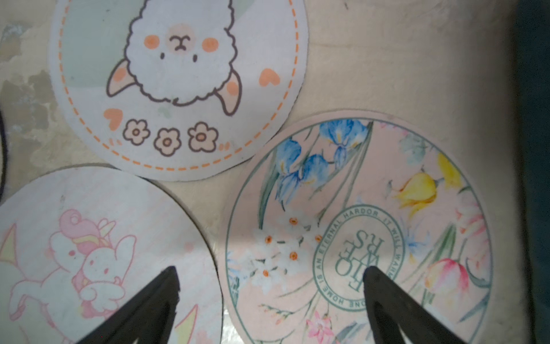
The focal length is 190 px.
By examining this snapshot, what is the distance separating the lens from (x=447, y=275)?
127mm

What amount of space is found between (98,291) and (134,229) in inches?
1.78

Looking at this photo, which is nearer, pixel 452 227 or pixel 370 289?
pixel 370 289

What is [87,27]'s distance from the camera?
0.452ft

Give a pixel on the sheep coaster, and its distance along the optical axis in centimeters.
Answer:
[178, 89], 13.5 centimeters

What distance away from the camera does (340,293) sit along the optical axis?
0.129m

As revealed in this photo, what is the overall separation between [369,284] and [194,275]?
0.107m

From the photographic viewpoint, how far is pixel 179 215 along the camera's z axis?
13.2 cm

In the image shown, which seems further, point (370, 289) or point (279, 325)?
point (279, 325)

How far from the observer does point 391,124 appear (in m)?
0.132

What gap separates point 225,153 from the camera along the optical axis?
0.133 metres

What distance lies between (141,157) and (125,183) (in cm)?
1.9

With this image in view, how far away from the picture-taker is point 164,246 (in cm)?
13.2

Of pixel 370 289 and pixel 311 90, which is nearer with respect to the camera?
pixel 370 289

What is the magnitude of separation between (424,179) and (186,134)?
16.4cm

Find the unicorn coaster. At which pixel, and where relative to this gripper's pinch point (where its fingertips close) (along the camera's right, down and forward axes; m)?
(89, 253), offset (-0.126, 0.003, 0.037)

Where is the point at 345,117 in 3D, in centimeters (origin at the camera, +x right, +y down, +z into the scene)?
(5.1, -3.4, 13.3)

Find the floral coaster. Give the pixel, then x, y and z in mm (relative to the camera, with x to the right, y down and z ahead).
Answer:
(357, 208), at (58, 24, 130)

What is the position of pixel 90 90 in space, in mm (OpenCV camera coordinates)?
(-128, -53, 136)

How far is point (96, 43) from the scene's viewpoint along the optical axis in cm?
13.7
